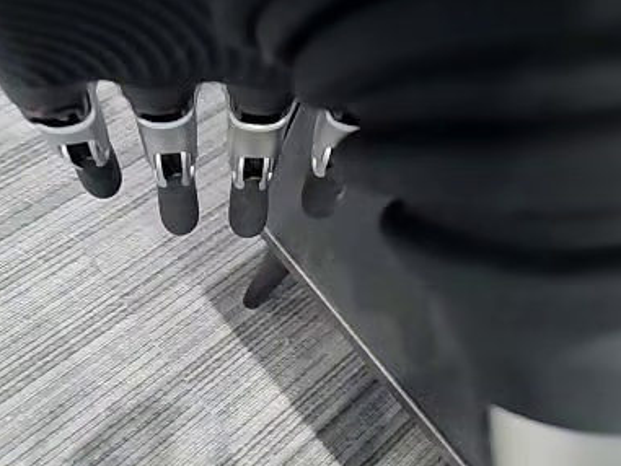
Figure out whether the point at <462, 70> or the point at <57, 386> is nearer the camera.
The point at <462, 70>
How much farther away does the point at <39, 463> sit than the point at <421, 211>?
17.0 inches
Pick the nearer of the point at <235, 241> and the point at <330, 297>.
The point at <330, 297>
What's the range from the camera to the point at <33, 176>?
24.1 inches
How far do you reckon the point at <462, 70> is from the point at <235, 241>?
24.6 inches
Distance of the point at <57, 386> relative to the point at <330, 297>?
13.6 inches
